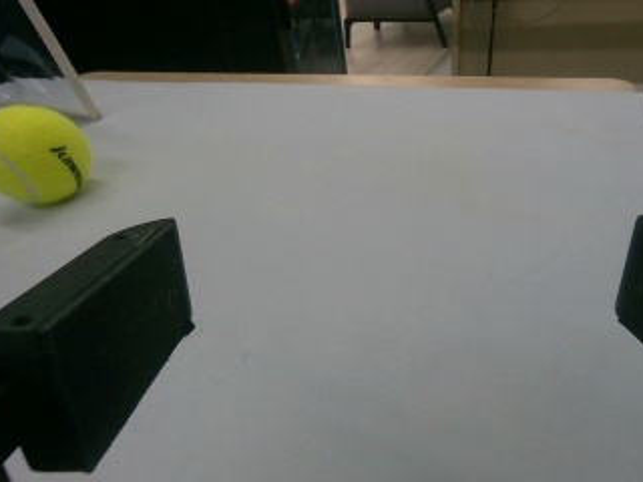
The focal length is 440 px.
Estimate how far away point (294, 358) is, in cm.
17.8
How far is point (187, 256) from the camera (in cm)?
24.4
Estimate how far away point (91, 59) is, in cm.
122.6
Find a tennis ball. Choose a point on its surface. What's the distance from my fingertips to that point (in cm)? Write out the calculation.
Where the fingertips would meet: pixel (405, 266), depth: about 11.2 cm
Tennis ball: pixel (29, 147), depth: about 27.4 cm
Ahead = object depth - fingertip depth = 27.4 - 11.2 = 16.2 cm
Right of the fingertips: about -22.5 cm
Down from the fingertips: about -6.5 cm
Distance = sqrt(ahead^2 + right^2 + down^2) = sqrt(16.2^2 + (-22.5)^2 + (-6.5)^2) = 28.5 cm
